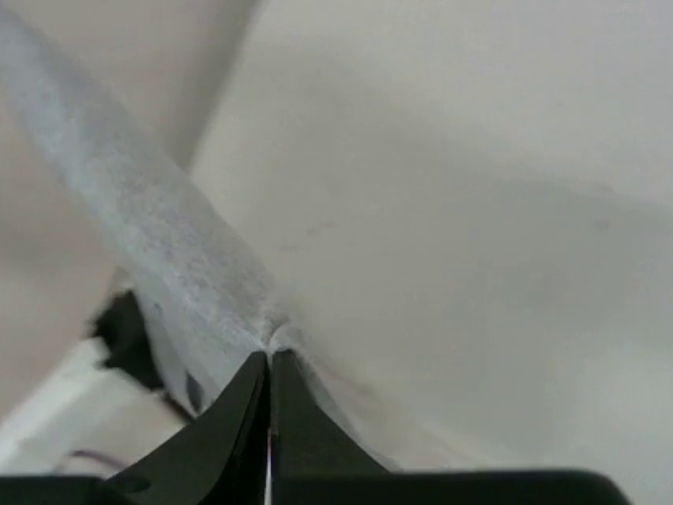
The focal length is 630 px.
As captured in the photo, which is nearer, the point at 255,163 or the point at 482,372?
the point at 482,372

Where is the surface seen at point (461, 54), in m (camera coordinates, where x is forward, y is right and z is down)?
(0.552, 0.106, -0.170)

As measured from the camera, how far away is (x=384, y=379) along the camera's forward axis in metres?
0.500

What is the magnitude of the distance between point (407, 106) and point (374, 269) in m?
0.154

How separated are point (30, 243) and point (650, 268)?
681 mm

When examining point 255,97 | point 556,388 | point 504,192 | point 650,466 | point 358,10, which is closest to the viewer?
point 650,466

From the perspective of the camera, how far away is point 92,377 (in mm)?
513

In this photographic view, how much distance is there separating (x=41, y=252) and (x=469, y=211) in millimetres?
552

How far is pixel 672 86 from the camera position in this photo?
421 millimetres

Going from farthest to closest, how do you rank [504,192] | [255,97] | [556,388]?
1. [255,97]
2. [504,192]
3. [556,388]

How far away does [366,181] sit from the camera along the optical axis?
1.908 ft

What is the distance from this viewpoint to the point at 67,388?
512 mm

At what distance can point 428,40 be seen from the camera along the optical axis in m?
0.585

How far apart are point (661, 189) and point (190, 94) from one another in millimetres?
624

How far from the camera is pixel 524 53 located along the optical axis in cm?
50.7

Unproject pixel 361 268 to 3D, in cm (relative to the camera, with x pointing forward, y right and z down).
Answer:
(55.3, 2.1, 1.4)

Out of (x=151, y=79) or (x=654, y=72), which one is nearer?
(x=654, y=72)

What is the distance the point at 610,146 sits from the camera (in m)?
0.435

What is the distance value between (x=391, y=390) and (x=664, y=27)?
31.7cm

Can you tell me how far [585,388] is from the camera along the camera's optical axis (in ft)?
1.298

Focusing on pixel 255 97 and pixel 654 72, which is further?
pixel 255 97

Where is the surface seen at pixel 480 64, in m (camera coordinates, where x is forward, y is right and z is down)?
(0.535, 0.119, -0.156)

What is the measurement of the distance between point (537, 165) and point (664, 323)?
0.481ft
